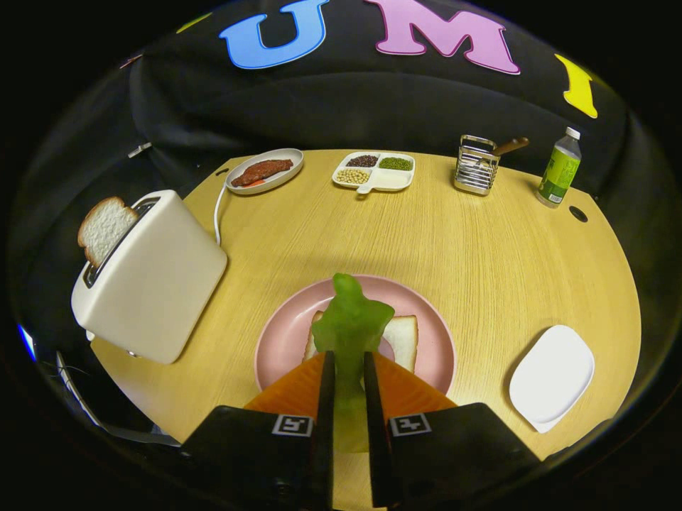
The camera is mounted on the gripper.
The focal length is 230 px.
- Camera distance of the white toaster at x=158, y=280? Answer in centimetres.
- 21.3 cm
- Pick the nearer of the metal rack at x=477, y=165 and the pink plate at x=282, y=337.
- the pink plate
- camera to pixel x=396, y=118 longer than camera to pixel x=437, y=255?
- yep
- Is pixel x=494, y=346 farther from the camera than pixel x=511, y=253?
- nope
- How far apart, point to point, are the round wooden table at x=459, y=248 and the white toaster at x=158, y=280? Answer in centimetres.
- 40.5 cm
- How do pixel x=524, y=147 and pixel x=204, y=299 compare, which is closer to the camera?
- pixel x=204, y=299
